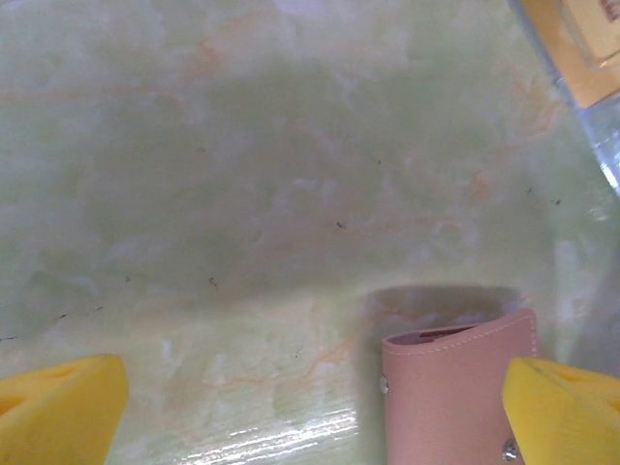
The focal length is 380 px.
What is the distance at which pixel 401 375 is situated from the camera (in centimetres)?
14.0

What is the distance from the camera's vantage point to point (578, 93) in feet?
0.57

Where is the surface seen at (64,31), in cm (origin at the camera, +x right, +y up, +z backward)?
(-8.3, 6.8, -12.8)

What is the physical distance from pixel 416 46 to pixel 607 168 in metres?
0.11

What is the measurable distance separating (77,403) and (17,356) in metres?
0.07

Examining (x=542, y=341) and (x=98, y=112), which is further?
(x=542, y=341)

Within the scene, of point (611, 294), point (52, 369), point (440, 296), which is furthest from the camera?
point (611, 294)

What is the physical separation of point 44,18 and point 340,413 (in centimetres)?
17.7

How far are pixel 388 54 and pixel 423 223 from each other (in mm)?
71

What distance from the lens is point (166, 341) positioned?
0.14 m

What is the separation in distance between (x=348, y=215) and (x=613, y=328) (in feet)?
0.48

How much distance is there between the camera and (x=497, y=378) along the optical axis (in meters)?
0.15

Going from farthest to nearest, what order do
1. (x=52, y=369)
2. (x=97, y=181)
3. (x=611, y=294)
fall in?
(x=611, y=294) > (x=97, y=181) > (x=52, y=369)

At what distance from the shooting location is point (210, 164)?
13.9cm

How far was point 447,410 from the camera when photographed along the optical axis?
5.59 inches

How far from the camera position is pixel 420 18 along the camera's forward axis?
16.0 cm

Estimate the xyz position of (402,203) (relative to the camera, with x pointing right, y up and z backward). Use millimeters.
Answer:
(38, 12, -157)

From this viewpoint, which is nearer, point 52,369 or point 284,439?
point 52,369

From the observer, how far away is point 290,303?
0.15m

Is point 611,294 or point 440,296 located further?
point 611,294

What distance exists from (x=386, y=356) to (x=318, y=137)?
8.8 centimetres

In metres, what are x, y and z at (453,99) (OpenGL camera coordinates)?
(0.062, 0.057, -0.163)

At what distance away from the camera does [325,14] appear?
0.15m
